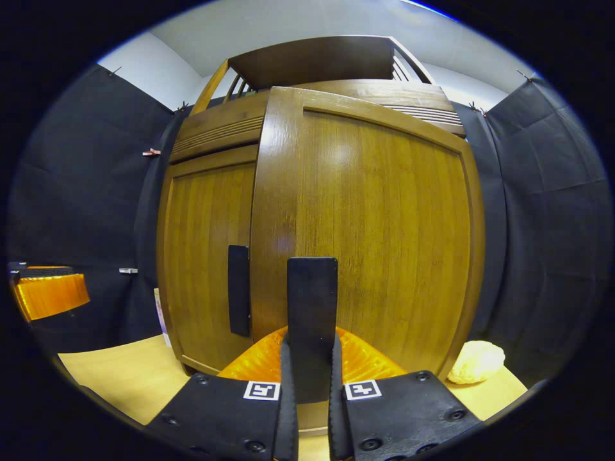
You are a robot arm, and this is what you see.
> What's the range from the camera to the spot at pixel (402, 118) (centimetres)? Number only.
17.4
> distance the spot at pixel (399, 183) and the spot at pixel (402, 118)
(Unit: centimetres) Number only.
9.1
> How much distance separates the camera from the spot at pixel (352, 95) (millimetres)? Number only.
266
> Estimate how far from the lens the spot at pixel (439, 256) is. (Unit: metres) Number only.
0.181
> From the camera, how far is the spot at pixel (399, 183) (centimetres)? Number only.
17.5
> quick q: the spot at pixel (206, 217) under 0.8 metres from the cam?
yes
